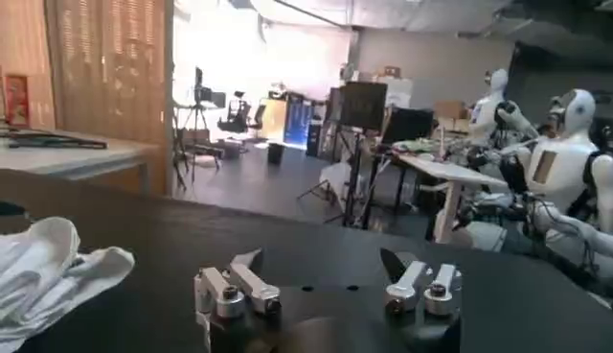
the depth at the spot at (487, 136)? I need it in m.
~2.55 meters

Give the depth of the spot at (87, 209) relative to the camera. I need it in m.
~0.57 meters

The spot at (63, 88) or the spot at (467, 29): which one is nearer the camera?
the spot at (63, 88)

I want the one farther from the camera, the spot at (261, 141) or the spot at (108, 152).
the spot at (261, 141)

